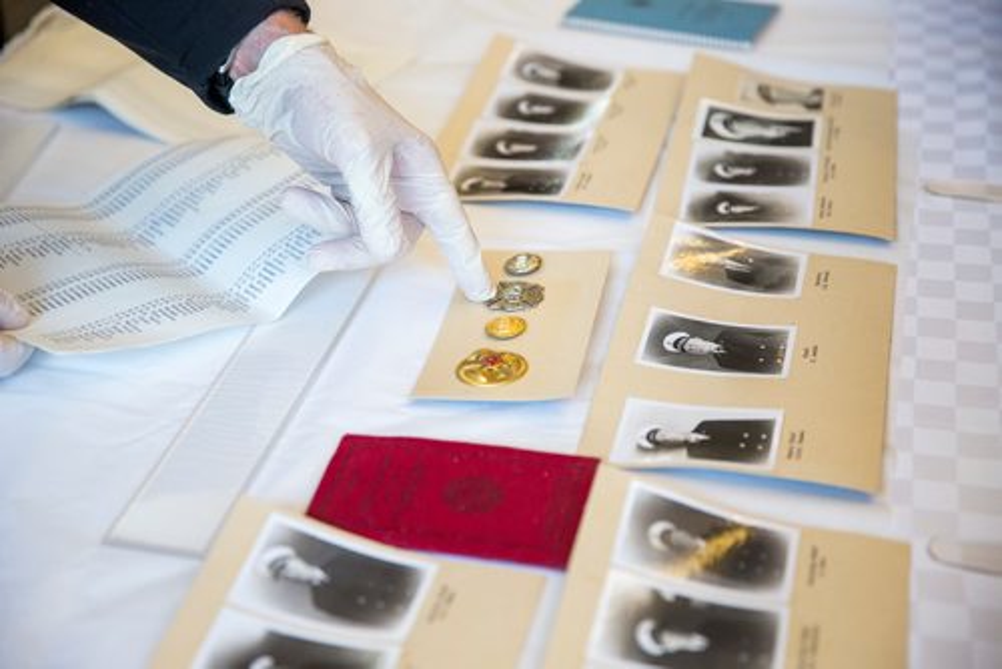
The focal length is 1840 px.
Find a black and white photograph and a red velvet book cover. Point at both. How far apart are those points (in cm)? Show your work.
Black and white photograph: at (331, 581), depth ≈ 89.5 cm
Red velvet book cover: at (457, 497), depth ≈ 93.9 cm
Gap in the image plane ≈ 7.1 cm
Depth gap = 93.9 - 89.5 = 4.4 cm
Distance = √(gap in the image plane² + depth gap²) = √(7.1² + 4.4²) = 8.4 cm
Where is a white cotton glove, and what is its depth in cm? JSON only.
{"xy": [355, 163], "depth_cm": 101.4}
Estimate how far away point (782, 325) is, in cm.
103.5
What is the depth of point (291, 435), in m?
0.998
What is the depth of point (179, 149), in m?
1.215
